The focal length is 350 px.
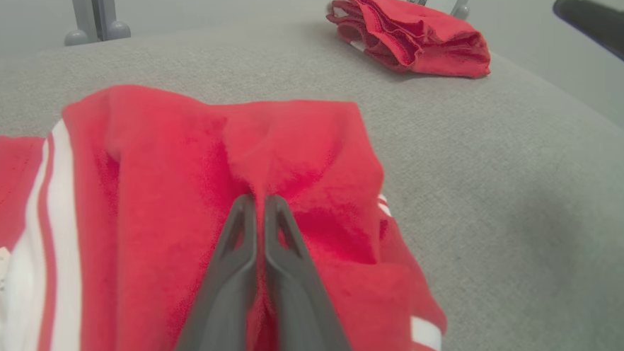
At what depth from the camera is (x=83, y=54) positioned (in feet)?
0.871

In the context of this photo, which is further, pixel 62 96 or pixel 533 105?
pixel 533 105

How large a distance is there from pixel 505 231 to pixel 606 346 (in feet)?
0.257

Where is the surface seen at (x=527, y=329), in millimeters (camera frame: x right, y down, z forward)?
(114, 82, 202)

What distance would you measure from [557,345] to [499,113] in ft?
0.750

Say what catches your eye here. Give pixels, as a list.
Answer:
- garment (154, 194)

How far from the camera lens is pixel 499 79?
437 mm

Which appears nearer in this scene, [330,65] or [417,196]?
[417,196]

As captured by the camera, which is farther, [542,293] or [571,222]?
[571,222]

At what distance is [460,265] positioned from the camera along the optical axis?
212mm

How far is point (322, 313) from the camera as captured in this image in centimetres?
6.7

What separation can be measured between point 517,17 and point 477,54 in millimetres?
719

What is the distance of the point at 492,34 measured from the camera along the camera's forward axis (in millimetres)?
1012

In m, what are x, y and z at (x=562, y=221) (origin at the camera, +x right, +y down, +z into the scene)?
(0.181, 0.033, 0.276)

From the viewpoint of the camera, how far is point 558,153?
1.134ft

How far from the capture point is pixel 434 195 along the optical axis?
0.243 m

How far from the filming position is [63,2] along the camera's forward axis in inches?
18.99

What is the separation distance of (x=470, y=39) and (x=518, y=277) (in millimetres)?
262
